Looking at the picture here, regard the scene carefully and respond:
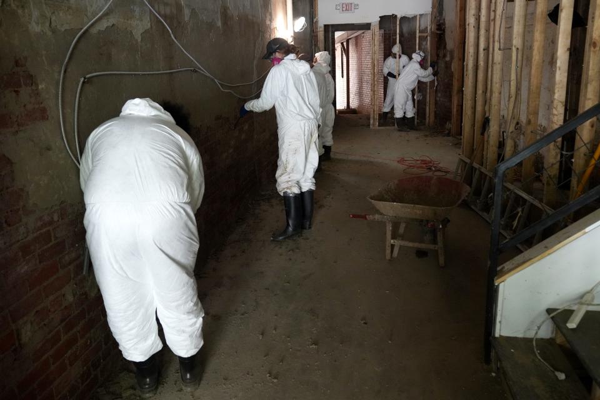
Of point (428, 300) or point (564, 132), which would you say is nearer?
point (564, 132)

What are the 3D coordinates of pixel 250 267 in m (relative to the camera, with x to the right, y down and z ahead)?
(-0.43, 0.58, 4.12)

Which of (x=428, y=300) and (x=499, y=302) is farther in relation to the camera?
(x=428, y=300)

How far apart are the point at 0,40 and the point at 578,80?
5373 mm

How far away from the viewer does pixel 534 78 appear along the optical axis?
13.6ft

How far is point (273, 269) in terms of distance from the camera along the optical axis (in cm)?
408

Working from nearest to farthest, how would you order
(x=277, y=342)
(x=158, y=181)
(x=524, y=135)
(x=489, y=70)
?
(x=158, y=181) < (x=277, y=342) < (x=524, y=135) < (x=489, y=70)

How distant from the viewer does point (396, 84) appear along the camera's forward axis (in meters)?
10.6

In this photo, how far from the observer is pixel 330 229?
195 inches

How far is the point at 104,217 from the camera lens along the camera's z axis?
2.15 metres

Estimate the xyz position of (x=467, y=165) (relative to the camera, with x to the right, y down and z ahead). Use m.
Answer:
(1.97, -0.40, 5.66)

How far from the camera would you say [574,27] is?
504 cm

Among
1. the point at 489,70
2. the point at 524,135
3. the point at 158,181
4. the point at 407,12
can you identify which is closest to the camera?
the point at 158,181

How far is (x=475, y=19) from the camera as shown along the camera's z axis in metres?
5.43

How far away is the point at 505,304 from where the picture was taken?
2436mm

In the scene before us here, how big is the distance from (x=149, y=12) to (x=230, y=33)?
174 cm

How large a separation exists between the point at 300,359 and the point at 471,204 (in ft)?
10.9

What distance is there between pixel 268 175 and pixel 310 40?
156 inches

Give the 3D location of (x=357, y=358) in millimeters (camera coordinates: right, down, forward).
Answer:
(344, 943, 2854)

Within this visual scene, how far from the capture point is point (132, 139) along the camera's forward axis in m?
2.20

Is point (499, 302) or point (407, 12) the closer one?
point (499, 302)

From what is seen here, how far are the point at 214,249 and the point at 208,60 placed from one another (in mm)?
1680

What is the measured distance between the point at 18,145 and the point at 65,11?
0.71 m
